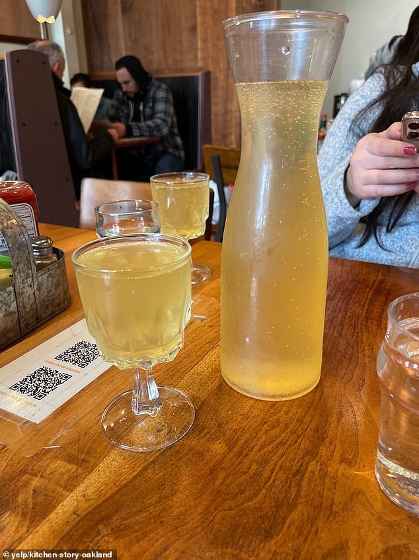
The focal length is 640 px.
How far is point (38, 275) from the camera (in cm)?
56.7
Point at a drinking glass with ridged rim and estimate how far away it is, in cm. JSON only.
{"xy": [138, 330], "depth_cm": 43.6}
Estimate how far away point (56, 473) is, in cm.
42.5
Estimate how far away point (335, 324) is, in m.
0.561
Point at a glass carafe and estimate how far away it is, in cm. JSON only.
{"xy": [276, 204], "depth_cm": 45.5}
